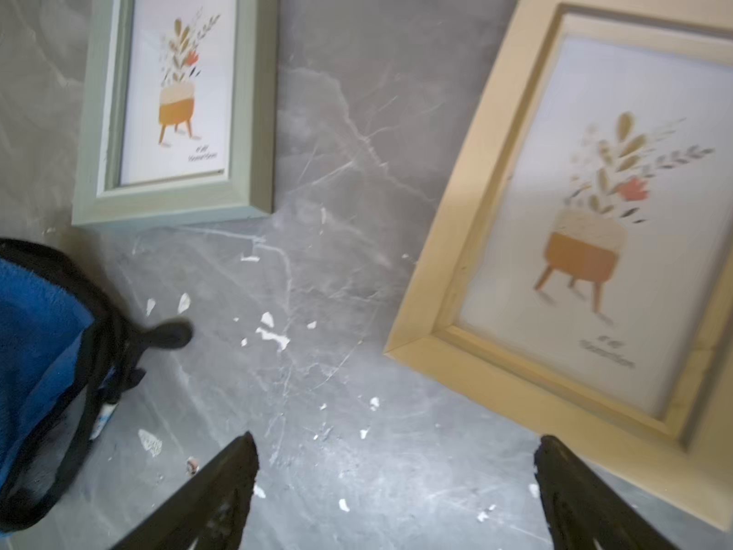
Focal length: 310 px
[request] Now determine: point (536, 417) or point (236, 395), which is farther from the camera?
[reply] point (236, 395)
[request] How far is point (129, 349) from where the picture was taken, in centimetres? Number only.
[reply] 22.2
[request] What's the z-distance of point (171, 195) from the camera, in centimetres? Number only.
[reply] 20.7
[request] how far away is point (166, 173) from the camera in this shot
Report lengths in centimetres. Number only.
[reply] 22.2
[request] what depth is point (674, 358) at
Report lengths in centimetres. Number only.
[reply] 13.4
[request] What is the depth value of point (197, 435), in centimetres? Number only.
[reply] 20.4
[request] How far apart, point to point, are point (236, 395) and point (171, 195), in centimetres? Number only.
[reply] 12.7
[request] If I drew a straight line from point (197, 435) to point (166, 173), how long would it be, in centimetres? Number only.
[reply] 16.6
